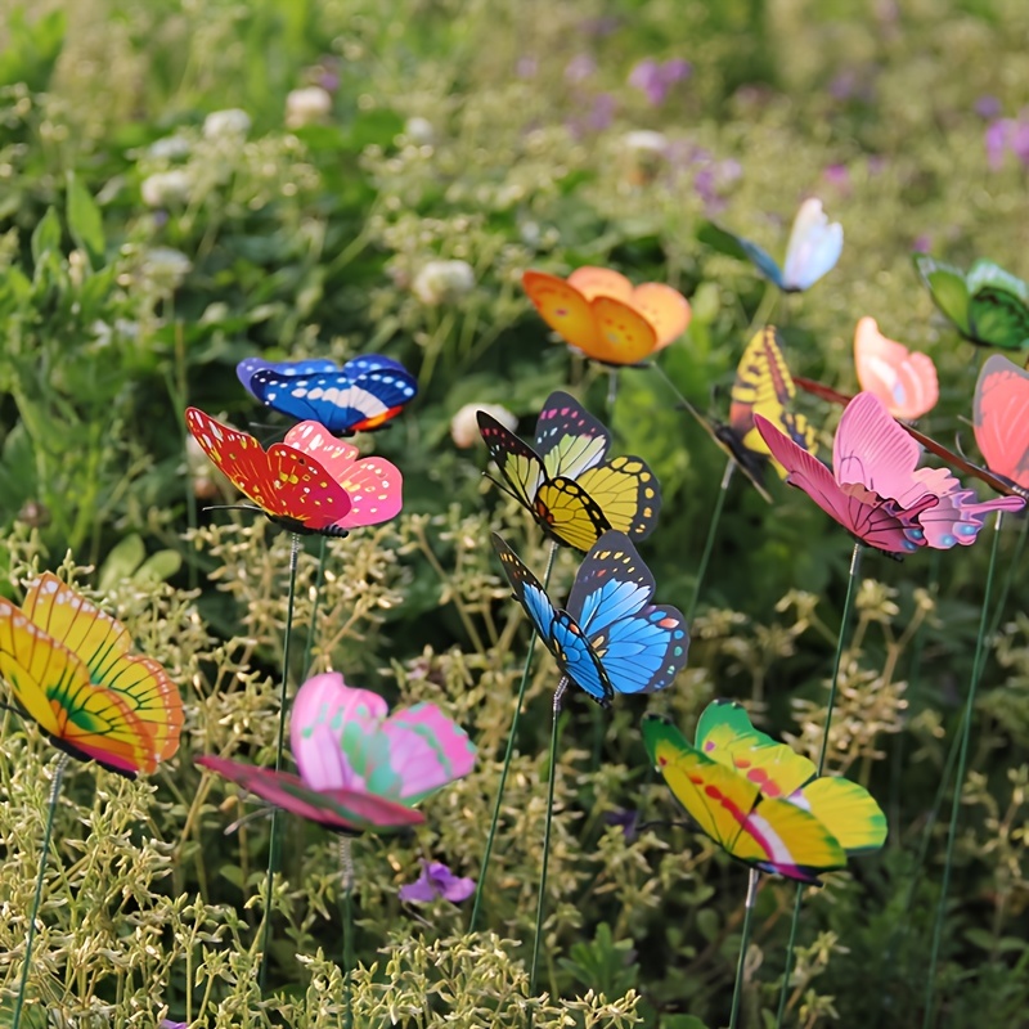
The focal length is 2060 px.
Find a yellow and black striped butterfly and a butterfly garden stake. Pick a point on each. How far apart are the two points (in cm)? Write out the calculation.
Yellow and black striped butterfly: pixel (574, 476), depth ≈ 68.1 cm
Butterfly garden stake: pixel (879, 511), depth ≈ 61.5 cm
Difference in the image plane ≈ 9.0 cm
Depth difference = 68.1 − 61.5 = 6.6 cm
Distance = √(difference in the image plane² + depth difference²) = √(9.0² + 6.6²) = 11.2 cm
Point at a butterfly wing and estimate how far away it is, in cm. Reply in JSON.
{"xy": [314, 799], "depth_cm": 51.7}
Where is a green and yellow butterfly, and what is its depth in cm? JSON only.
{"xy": [764, 796], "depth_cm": 55.5}
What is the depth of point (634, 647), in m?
0.616
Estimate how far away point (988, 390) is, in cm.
70.4
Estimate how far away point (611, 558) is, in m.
0.618
